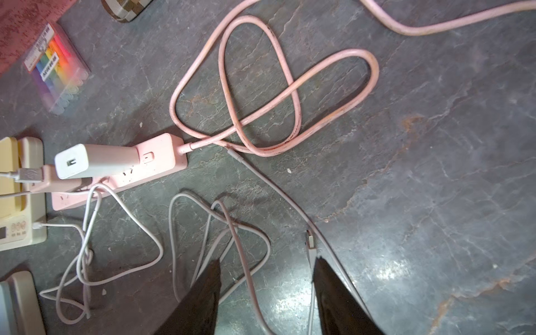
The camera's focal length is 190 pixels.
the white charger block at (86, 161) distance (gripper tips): 208 millimetres
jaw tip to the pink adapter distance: 196 millimetres
